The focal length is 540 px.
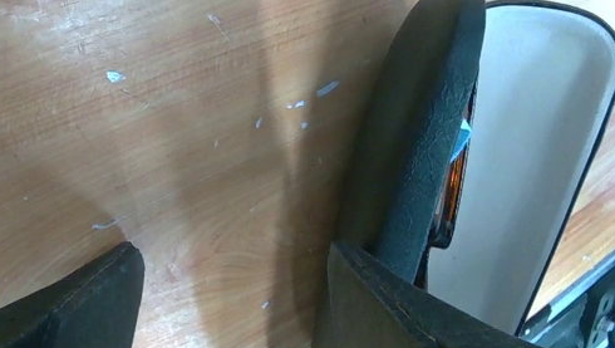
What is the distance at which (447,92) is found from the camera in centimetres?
15.1

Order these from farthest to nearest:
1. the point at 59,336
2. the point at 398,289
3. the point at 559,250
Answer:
the point at 559,250 → the point at 398,289 → the point at 59,336

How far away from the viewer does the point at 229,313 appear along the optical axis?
0.182 meters

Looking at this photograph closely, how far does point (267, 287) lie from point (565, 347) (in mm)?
332

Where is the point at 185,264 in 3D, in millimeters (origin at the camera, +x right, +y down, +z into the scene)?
(-37, 27, 161)

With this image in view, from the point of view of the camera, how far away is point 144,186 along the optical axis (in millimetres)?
141

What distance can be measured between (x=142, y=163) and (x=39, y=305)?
57mm

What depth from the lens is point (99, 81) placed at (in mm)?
122

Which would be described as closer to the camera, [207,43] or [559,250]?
[207,43]

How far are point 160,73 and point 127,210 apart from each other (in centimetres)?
3.8

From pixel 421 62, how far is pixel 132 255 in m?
0.093

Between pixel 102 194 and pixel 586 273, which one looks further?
pixel 586 273

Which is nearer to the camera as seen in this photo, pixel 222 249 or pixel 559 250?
pixel 222 249

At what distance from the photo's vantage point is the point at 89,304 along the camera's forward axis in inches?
3.78

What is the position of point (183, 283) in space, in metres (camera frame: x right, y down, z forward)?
(-0.038, 0.034, 0.164)

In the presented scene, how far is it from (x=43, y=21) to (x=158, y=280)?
0.081 m

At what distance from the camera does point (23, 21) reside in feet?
0.347

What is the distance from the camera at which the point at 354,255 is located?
0.419 feet

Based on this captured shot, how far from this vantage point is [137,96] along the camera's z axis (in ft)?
0.426

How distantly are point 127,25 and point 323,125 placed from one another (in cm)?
7.5

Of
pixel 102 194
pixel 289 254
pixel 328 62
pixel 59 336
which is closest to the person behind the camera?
pixel 59 336

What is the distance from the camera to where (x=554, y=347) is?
423mm

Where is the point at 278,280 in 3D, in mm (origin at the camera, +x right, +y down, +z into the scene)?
(-11, 38, 193)
